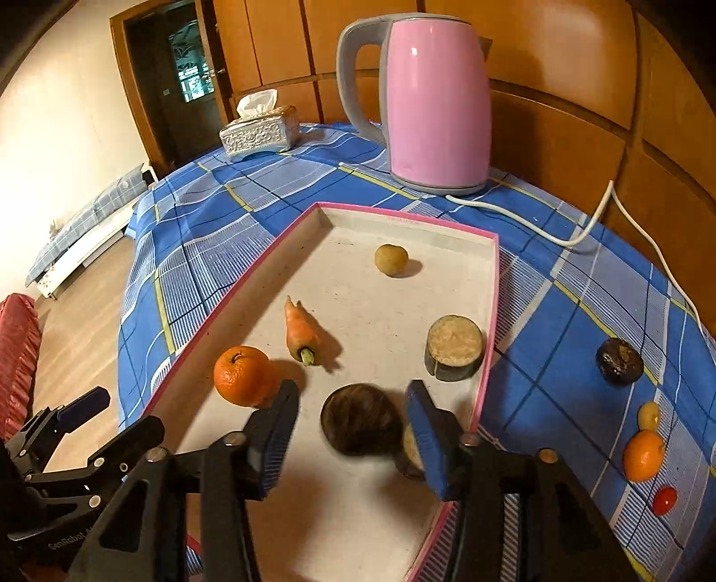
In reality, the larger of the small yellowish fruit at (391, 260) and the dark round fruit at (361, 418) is the dark round fruit.
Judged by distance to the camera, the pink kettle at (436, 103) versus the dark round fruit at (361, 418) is farther.
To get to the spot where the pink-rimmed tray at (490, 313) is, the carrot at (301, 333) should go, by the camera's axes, 12.3 centimetres right, 1.3 centimetres up and 1.2 centimetres back.
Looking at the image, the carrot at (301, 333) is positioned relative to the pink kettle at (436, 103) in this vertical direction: down.
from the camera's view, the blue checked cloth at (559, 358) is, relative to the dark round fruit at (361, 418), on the right.
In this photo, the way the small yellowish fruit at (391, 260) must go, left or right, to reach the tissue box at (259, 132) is left.
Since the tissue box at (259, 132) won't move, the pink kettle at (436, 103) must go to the left in the image to meet it.
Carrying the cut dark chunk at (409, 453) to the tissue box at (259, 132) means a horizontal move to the left in the frame.
